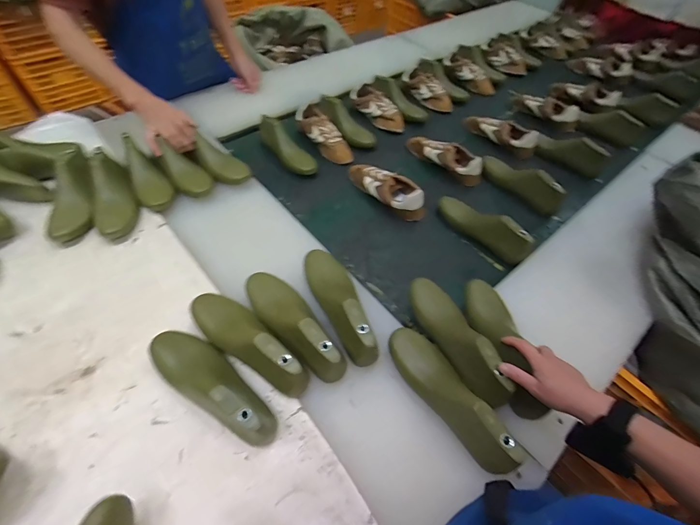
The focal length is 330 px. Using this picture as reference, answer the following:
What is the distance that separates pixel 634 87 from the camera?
156.8cm

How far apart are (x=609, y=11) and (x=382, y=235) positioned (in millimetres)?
2105

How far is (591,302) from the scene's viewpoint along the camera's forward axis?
74.9 cm

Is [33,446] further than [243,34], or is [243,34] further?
[243,34]

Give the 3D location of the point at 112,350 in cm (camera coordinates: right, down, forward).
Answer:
(-41.4, 15.4, 57.3)

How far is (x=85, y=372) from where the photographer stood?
1.798 feet

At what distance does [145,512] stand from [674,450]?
0.64 meters

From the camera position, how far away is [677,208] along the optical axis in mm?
650

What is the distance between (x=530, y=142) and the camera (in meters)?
1.02

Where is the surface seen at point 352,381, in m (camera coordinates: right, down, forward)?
(0.004, 0.197, 0.545)

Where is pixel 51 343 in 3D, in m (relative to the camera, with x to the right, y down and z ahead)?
(-0.523, 0.143, 0.576)

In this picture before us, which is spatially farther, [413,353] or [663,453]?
[413,353]

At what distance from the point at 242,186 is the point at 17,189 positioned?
0.50m

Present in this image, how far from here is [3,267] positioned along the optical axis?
25.59 inches

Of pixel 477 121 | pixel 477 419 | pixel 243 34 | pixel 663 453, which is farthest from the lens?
pixel 243 34

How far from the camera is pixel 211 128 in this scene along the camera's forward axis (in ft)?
3.46

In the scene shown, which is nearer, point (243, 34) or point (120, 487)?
point (120, 487)

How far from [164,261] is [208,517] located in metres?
0.46

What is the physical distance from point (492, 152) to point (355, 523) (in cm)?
112.2

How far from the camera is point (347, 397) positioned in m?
0.54

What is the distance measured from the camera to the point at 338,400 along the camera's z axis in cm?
53.2

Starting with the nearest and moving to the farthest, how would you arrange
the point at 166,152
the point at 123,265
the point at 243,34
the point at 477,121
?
the point at 123,265 → the point at 166,152 → the point at 477,121 → the point at 243,34

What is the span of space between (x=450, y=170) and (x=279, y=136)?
49.6 cm
